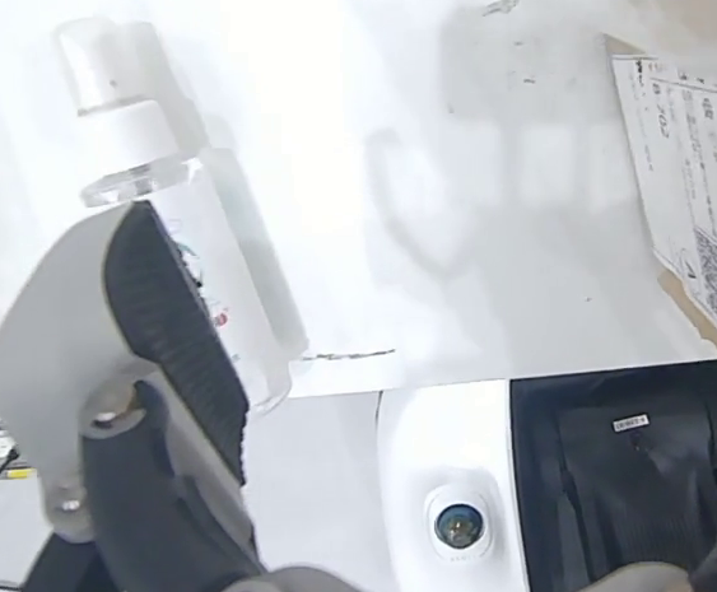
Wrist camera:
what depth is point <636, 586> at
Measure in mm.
63 millimeters.
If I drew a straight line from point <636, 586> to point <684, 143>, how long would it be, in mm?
127 millimeters.
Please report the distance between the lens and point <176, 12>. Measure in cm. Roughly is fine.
21 centimeters.
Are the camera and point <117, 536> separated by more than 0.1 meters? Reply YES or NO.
NO.
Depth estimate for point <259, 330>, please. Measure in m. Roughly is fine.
0.23 meters.
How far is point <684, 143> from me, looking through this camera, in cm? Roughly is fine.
15 centimeters.
